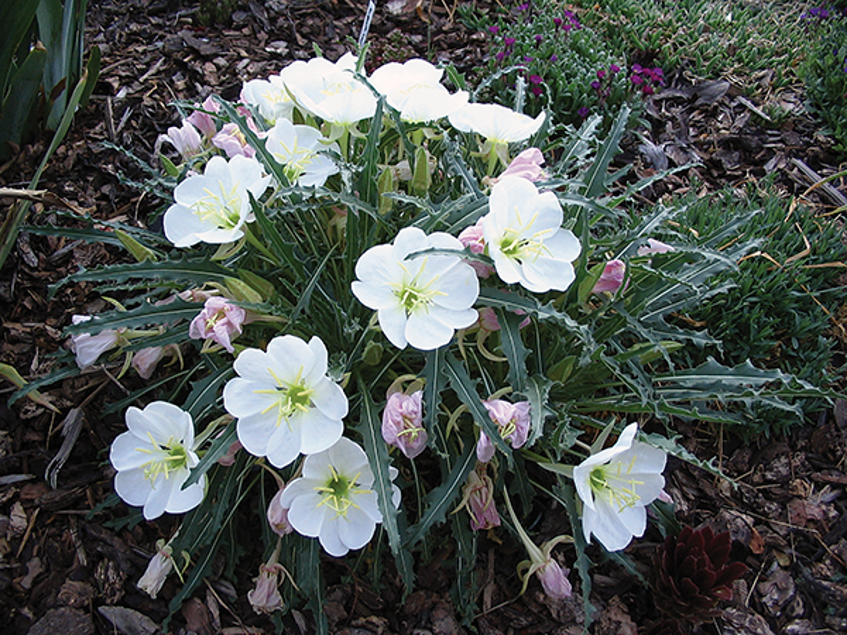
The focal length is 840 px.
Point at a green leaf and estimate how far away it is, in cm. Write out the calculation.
Pixel: (384, 486)
Opposite edges: (362, 390), (408, 591)
Size in pixels = sqrt((408 - 362)**2 + (591 - 390)**2) = 206 px
Physical size ~ 13.2 cm
Distance from the camera = focal length * physical size / size in pixels = 840 * 13.2 / 206 = 53.8 cm
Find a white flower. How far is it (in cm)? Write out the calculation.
Pixel: (285, 400)
Opposite edges: (273, 339), (297, 456)
Size in pixels = sqrt((297 - 273)**2 + (456 - 339)**2) = 119 px
Physical size ~ 7.3 cm
Distance from the camera = focal length * physical size / size in pixels = 840 * 7.3 / 119 = 51.5 cm
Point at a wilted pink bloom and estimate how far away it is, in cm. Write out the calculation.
Pixel: (405, 424)
Opposite edges: (401, 392), (410, 457)
Size in pixels = sqrt((410 - 401)**2 + (457 - 392)**2) = 66 px
Physical size ~ 4.1 cm
Distance from the camera = focal length * physical size / size in pixels = 840 * 4.1 / 66 = 52.2 cm
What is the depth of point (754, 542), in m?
0.703
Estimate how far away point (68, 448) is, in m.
0.681
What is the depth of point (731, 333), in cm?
78.9
